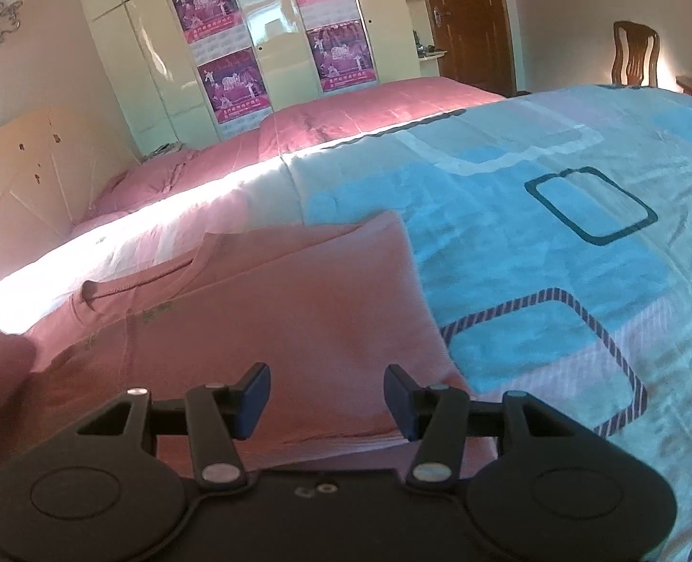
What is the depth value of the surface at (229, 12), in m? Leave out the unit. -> 1.683
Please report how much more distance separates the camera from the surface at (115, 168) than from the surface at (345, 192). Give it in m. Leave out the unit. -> 1.287
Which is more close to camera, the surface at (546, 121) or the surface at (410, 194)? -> surface at (410, 194)
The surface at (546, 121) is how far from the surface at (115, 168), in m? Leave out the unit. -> 2.044
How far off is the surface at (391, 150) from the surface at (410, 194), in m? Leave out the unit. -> 0.112
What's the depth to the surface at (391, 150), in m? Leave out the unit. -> 0.419
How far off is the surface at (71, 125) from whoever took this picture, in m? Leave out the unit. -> 1.248
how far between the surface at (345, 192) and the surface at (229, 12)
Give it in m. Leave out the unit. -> 2.177
